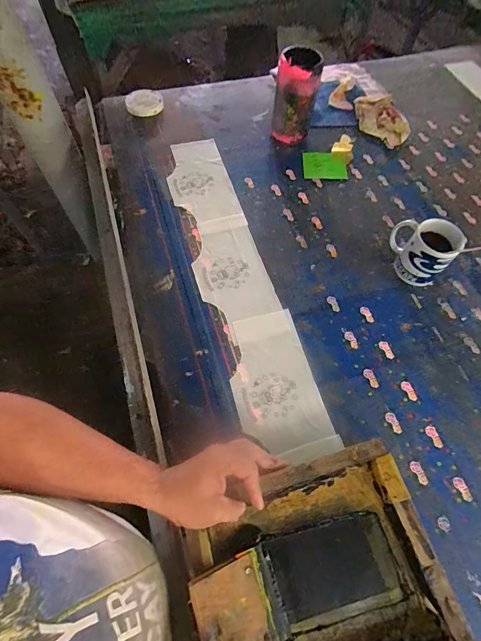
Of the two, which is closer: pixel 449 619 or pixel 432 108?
pixel 449 619

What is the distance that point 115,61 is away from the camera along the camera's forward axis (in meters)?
1.476

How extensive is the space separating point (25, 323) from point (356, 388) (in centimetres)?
174.0

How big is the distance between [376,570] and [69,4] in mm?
1833

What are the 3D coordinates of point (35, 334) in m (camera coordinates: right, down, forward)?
(-0.981, 0.067, 1.621)

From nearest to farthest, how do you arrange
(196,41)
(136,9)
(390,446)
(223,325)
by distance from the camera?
1. (390,446)
2. (223,325)
3. (136,9)
4. (196,41)

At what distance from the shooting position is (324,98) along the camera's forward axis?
95.7cm

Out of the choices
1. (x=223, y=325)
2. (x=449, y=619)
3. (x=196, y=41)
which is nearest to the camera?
(x=449, y=619)

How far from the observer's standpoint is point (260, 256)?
0.682 m

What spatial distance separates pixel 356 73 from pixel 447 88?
0.273m

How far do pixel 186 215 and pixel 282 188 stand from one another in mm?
233

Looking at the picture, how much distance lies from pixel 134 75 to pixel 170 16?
1.034ft

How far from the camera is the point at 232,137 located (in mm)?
868

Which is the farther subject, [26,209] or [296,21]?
[26,209]

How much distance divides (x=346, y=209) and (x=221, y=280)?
13.44 inches

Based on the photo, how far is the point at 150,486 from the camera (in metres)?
0.404

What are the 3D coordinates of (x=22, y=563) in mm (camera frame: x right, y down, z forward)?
(-163, 181, 253)

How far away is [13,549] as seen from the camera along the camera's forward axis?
25.3 centimetres

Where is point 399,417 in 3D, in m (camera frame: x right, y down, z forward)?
(0.256, 0.156, 0.544)

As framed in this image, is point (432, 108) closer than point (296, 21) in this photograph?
Yes

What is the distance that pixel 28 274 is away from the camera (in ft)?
6.036

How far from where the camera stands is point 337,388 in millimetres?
562

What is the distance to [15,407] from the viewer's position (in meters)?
0.392
